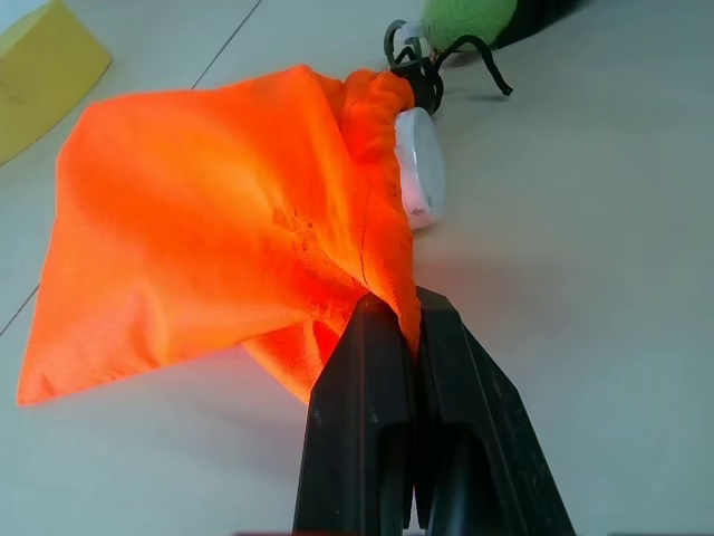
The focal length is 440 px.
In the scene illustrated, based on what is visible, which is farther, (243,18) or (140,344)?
(243,18)

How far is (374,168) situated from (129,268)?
9.4 cm

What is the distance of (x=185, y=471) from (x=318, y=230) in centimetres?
8.5

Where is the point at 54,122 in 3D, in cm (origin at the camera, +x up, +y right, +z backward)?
(10.9, -22.5, -32.1)

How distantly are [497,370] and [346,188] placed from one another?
54 millimetres

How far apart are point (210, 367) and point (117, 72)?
295mm

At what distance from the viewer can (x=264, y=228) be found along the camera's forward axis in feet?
0.39

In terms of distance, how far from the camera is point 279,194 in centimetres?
11.1

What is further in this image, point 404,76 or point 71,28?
point 71,28

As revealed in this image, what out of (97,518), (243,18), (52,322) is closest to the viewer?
(97,518)

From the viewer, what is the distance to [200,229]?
13.8 cm

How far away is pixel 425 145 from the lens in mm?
121

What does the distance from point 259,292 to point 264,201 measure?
0.079ft

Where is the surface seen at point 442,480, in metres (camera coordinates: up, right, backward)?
(-0.031, 0.012, -0.064)

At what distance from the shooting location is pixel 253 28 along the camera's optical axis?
0.27 metres

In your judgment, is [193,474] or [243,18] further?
[243,18]

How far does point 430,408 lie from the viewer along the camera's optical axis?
0.06 m

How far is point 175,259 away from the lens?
140mm

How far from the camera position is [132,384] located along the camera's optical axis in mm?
156

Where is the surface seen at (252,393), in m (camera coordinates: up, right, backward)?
(-0.037, -0.031, -0.130)

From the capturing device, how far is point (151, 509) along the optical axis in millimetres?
128

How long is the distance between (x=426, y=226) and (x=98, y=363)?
12.7cm

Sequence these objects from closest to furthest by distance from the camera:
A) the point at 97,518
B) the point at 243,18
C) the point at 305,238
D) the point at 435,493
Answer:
the point at 435,493
the point at 305,238
the point at 97,518
the point at 243,18
